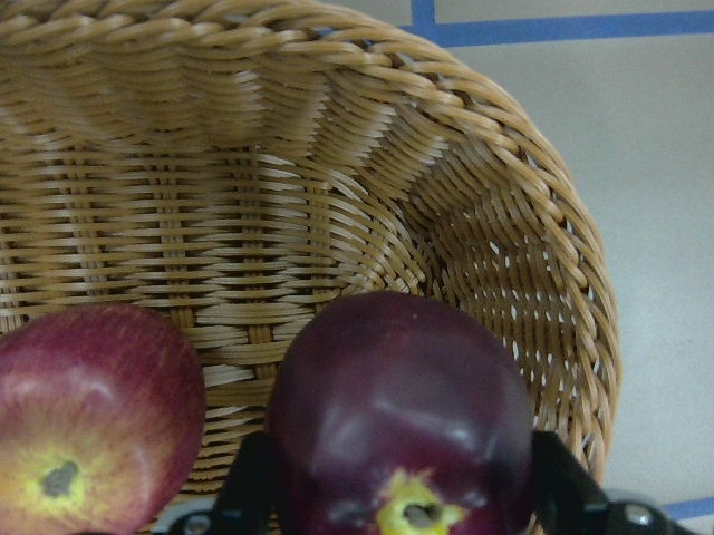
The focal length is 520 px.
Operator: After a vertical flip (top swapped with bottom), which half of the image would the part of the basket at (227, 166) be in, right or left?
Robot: left
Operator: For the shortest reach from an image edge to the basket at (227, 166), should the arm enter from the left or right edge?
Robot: left
